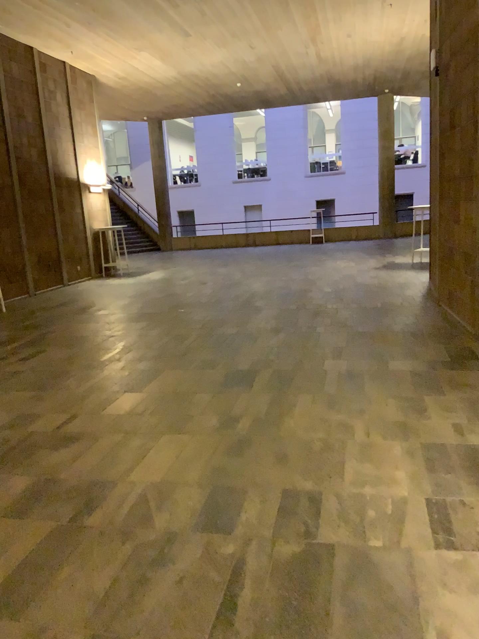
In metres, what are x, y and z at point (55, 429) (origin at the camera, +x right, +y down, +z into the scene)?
(-1.26, 0.80, 3.65)

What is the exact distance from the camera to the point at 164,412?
3.86 m

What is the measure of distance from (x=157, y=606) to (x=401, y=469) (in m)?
1.46

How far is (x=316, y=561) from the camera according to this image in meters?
2.12

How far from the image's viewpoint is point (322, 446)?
3.12 metres

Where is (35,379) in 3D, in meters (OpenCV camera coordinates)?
(-1.83, 0.60, 4.79)

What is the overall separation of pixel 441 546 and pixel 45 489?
198 centimetres

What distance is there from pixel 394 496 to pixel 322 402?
1.32m

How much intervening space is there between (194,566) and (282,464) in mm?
914

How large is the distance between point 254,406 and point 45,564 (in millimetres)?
1910

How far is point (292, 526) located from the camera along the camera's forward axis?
236 cm

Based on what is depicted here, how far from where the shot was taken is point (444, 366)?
437cm

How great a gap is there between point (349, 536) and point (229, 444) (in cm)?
112

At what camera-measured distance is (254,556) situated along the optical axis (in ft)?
7.15

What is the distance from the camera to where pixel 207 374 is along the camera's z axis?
15.4 ft

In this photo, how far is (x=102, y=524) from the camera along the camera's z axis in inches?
97.9

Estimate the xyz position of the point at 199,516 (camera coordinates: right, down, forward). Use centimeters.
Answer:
(-18, 95, 249)

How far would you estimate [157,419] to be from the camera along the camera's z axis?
372 centimetres
